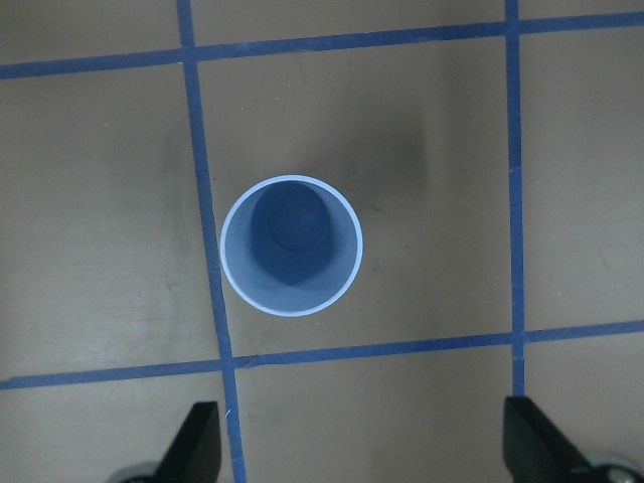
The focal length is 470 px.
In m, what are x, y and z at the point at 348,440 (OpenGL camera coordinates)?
(0.021, -0.166, -0.391)

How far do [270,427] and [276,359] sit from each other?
0.059m

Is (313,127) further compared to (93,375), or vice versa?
(93,375)

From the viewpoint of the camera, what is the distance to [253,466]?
393 millimetres

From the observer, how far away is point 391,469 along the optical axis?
397 mm

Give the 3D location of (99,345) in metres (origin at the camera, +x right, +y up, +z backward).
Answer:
(-0.179, -0.083, -0.372)

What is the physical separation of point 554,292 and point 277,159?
244 millimetres

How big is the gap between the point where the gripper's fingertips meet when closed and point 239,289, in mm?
122

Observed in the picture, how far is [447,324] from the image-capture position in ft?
1.236

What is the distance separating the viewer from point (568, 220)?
14.38 inches

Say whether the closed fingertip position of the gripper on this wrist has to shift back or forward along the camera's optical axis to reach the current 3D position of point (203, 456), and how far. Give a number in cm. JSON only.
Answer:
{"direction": "back", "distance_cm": 3.3}

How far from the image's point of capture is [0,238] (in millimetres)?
355

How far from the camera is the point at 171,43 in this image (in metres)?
0.336

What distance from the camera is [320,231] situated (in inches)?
14.21

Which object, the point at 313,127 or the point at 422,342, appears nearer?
the point at 313,127

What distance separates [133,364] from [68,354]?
0.168 ft

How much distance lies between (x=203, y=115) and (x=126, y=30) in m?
0.079

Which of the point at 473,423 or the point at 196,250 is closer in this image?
the point at 196,250

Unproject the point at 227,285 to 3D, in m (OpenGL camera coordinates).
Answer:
(-0.076, -0.034, -0.368)

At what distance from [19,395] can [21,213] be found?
0.149m

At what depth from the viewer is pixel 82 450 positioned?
38.6cm

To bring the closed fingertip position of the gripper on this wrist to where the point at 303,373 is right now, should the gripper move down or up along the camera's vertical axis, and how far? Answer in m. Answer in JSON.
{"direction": "down", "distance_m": 0.050}

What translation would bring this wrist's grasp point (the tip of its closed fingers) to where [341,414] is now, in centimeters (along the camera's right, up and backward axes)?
(0.3, -8.5, -22.7)

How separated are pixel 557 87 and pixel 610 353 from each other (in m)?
0.220

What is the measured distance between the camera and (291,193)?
35.4cm
